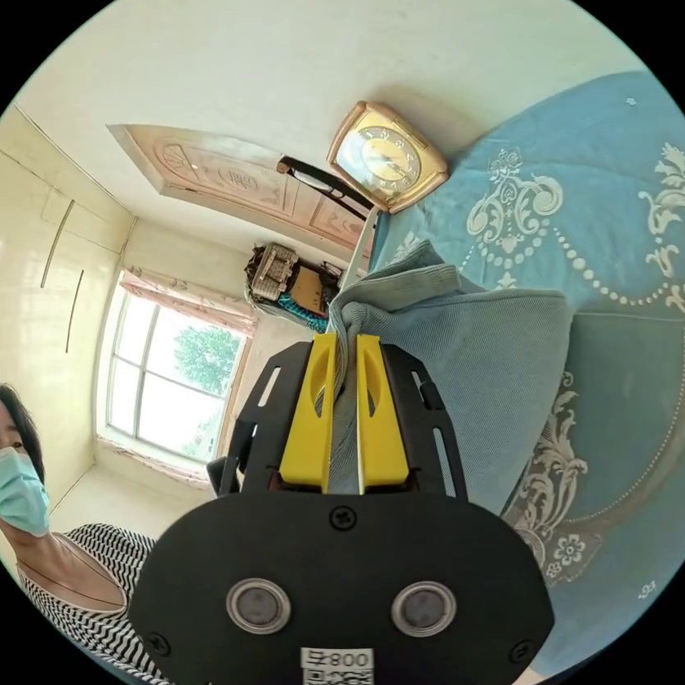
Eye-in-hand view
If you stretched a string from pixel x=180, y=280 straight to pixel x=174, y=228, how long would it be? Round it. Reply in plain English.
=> The distance separating pixel x=180, y=280 and pixel x=174, y=228 is roughly 80 cm.
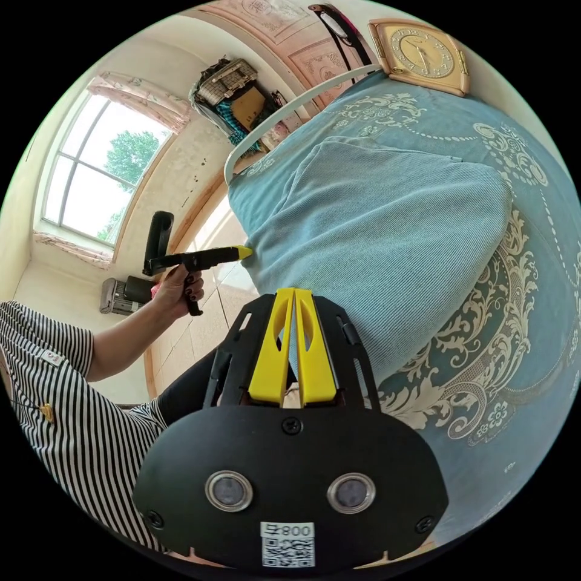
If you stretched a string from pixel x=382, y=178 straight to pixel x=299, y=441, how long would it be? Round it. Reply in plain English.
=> The distance separating pixel x=382, y=178 and pixel x=299, y=441 is roughly 35 cm.
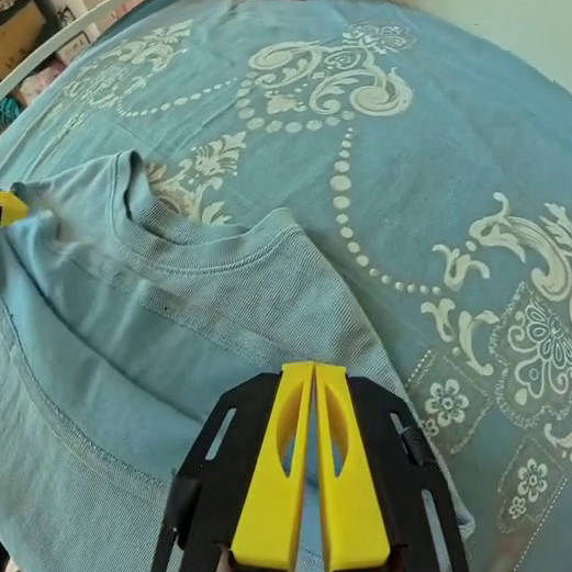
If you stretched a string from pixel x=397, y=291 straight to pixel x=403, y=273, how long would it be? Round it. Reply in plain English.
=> The distance separating pixel x=397, y=291 and pixel x=403, y=273 is roughly 2 cm.
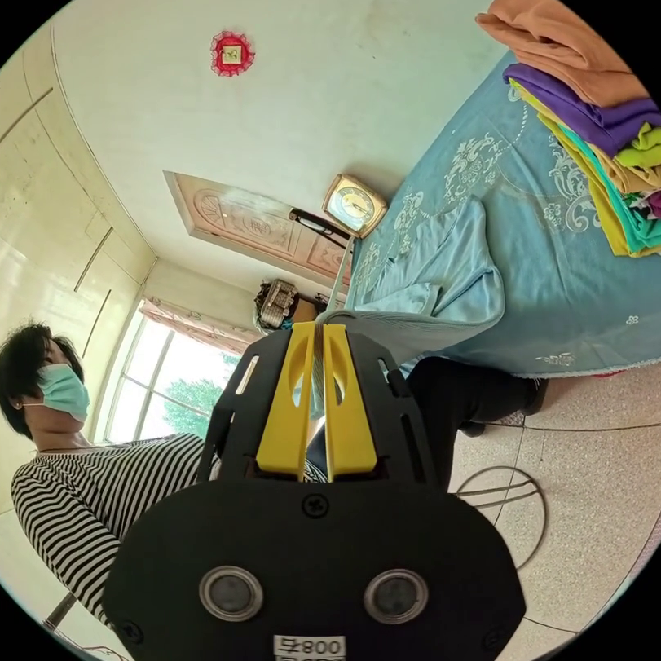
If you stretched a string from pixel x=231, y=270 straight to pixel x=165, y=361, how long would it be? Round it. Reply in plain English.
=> The distance separating pixel x=231, y=270 and pixel x=165, y=361 is roughly 203 cm.
